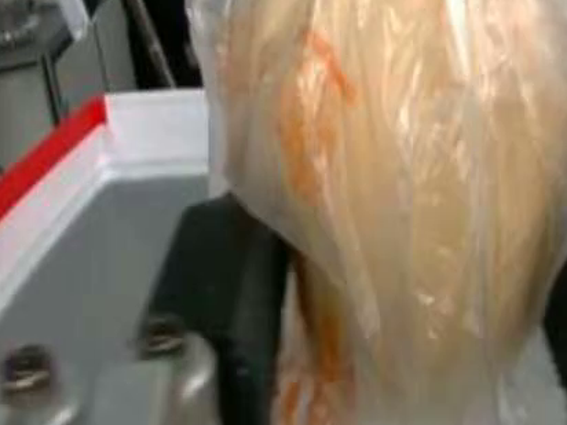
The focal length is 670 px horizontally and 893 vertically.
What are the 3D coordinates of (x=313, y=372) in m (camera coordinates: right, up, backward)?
(0.006, -0.022, -0.124)

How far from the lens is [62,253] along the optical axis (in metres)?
0.281

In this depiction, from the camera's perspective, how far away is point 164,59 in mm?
2573

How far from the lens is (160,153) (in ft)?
1.031

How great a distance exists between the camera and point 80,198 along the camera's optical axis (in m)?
0.296

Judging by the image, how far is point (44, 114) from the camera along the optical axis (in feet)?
5.580

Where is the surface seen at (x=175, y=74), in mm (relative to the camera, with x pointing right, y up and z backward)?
(-420, 409, -2675)

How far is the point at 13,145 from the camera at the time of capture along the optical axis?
162.6cm

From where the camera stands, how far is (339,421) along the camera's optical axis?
124 mm

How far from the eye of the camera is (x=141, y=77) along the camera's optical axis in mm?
2699

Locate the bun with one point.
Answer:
(430, 118)
